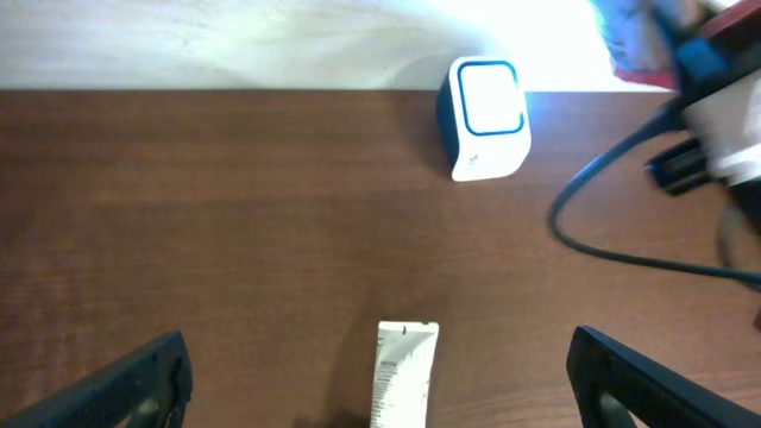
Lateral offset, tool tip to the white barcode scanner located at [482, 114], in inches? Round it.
Just about 4 inches to the right.

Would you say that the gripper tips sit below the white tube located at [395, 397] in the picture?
No.

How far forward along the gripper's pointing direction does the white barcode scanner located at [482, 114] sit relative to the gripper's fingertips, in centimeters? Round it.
38 centimeters ahead.

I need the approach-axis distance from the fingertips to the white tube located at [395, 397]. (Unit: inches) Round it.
The white tube located at [395, 397]: 6 inches.

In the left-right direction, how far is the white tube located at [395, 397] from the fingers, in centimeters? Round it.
Looks like 1 centimeter to the right.

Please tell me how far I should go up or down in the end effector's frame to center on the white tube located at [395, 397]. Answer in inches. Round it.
You'd move 8 inches down.

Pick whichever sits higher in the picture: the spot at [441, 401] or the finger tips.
The finger tips are higher in the picture.

